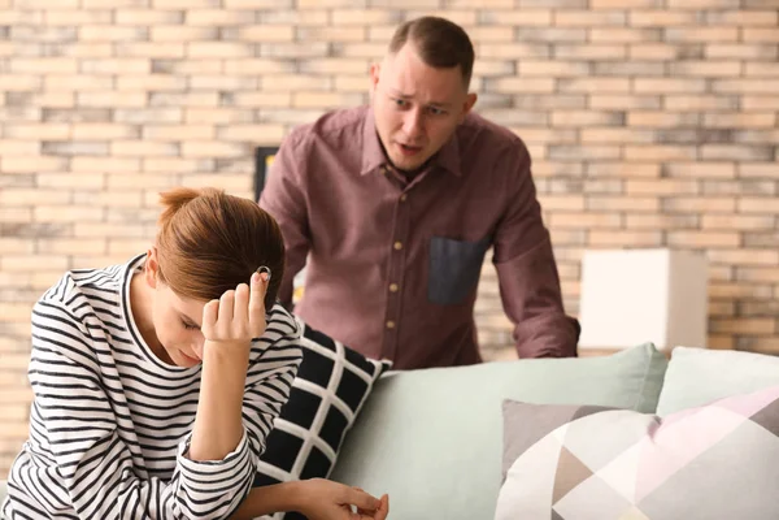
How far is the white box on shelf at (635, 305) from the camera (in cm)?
336.7
